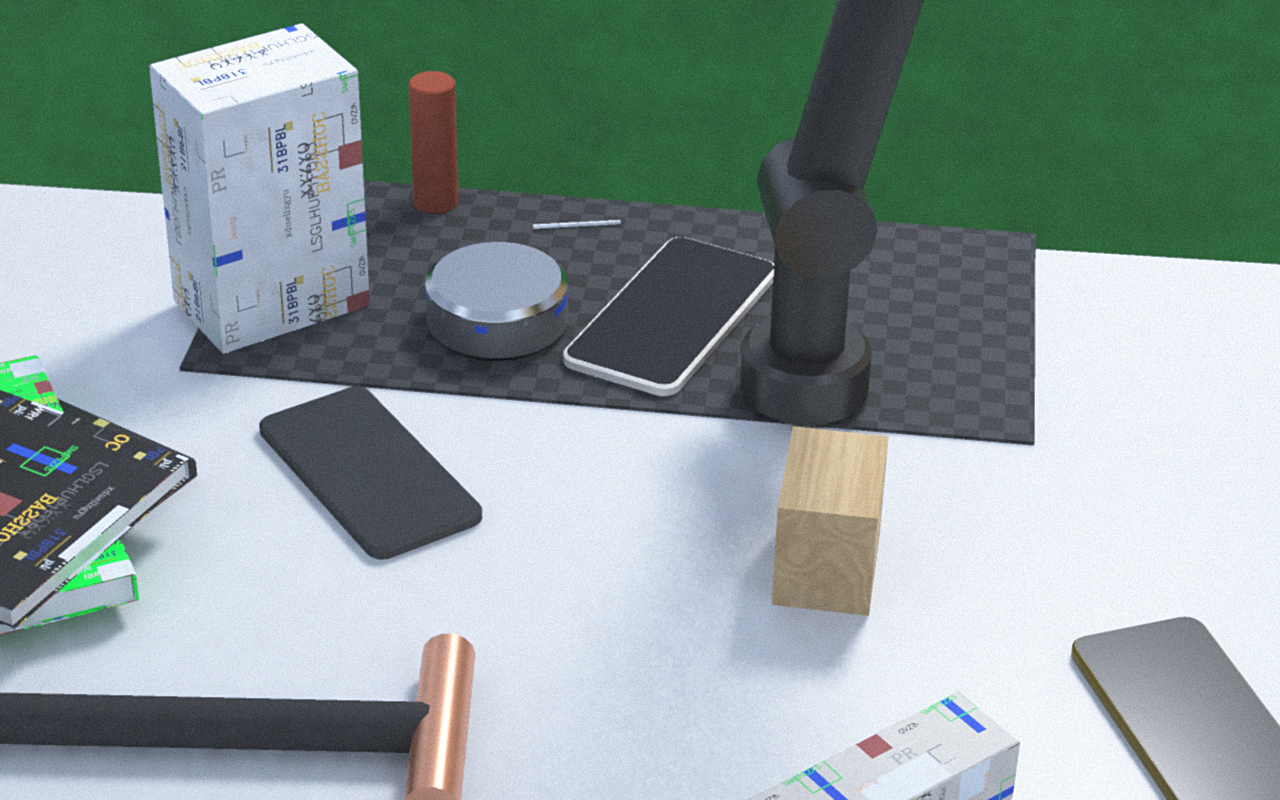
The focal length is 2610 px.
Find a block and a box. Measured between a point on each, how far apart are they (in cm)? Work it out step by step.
Block: pixel (829, 520), depth: about 133.2 cm
Box: pixel (262, 185), depth: about 149.9 cm
Offset in the image plane: about 36.4 cm
Depth offset = 149.9 - 133.2 = 16.7 cm
Distance = sqrt(offset in the image plane^2 + depth offset^2) = sqrt(36.4^2 + 16.7^2) = 40.0 cm
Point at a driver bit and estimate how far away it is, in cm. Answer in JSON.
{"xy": [576, 224], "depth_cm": 166.7}
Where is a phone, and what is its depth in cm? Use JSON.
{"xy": [370, 472], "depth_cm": 144.4}
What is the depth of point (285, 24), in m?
2.019
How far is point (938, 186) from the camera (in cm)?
204.8
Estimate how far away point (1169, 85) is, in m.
1.979
